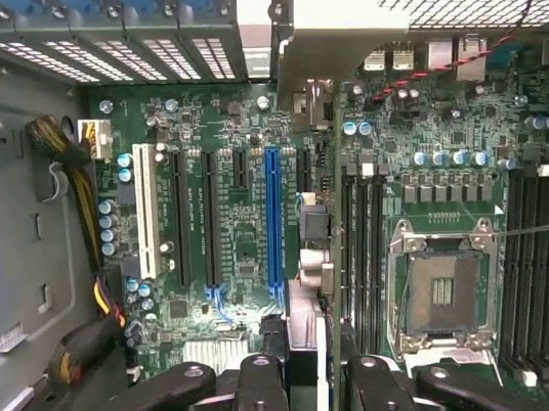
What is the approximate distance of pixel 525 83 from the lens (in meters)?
0.26

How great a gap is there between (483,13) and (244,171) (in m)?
0.15

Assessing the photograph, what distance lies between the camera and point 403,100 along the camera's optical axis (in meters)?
0.26

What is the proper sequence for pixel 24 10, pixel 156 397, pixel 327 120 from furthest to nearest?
pixel 24 10 → pixel 327 120 → pixel 156 397

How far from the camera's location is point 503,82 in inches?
10.27

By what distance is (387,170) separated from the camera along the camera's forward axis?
246 mm

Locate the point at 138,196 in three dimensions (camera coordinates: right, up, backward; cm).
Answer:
(-8.4, 0.5, -25.2)

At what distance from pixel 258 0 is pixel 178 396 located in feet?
0.45

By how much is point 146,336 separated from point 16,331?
97 millimetres

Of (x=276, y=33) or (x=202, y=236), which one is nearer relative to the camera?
(x=276, y=33)

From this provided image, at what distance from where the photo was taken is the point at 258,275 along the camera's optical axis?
0.27m

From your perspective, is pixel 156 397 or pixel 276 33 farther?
pixel 276 33

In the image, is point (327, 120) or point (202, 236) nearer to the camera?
point (327, 120)

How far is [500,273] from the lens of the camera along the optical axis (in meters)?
0.27

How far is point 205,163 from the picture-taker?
256mm

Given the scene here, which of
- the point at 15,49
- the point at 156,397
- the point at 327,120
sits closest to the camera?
the point at 156,397

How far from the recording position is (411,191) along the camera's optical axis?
0.26m

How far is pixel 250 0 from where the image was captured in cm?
15.1

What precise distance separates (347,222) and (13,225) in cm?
18.7

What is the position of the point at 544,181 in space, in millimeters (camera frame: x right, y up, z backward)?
(180, 16, -263)

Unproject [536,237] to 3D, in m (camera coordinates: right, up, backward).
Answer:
(0.180, -0.022, -0.270)

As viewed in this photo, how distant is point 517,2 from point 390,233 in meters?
0.15

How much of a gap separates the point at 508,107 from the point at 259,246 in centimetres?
18.9
